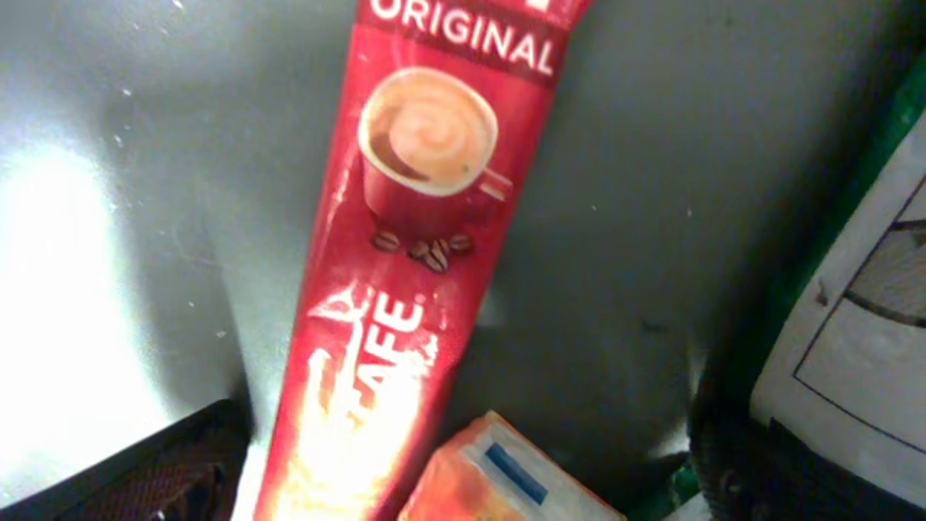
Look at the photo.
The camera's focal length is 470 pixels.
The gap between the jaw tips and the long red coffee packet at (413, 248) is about 4 cm.
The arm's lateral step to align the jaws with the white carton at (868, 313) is 6 cm right.
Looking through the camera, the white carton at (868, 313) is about 7 cm away.
